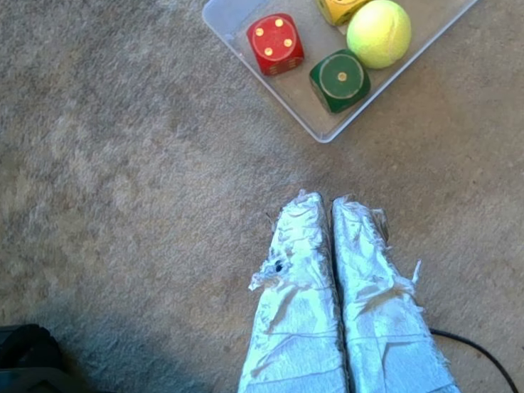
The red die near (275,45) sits 47 cm from the camera.
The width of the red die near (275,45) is 5 cm.
